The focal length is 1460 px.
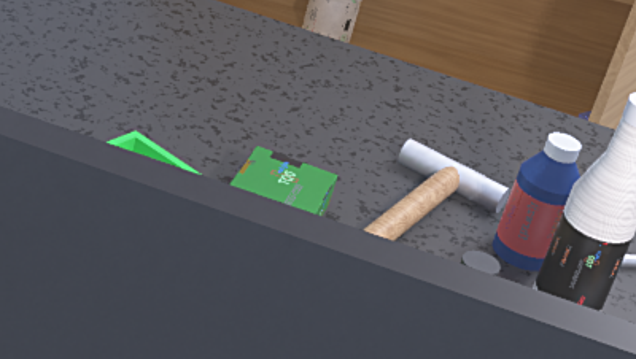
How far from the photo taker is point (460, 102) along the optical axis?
63.80 inches

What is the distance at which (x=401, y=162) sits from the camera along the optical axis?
4.809 ft

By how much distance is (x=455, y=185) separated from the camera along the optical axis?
1431 mm

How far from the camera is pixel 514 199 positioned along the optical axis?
53.14 inches

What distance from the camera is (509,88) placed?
7.648 feet

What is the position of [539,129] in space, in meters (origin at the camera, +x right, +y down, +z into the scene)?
(0.241, -0.055, 1.612)

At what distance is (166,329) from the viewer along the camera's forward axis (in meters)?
0.600

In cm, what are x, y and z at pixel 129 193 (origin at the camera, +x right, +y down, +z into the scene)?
(-7.4, 0.5, 57.2)

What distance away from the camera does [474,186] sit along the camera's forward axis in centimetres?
143.2

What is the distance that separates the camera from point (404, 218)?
1.346 meters

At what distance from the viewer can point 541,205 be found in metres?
1.331
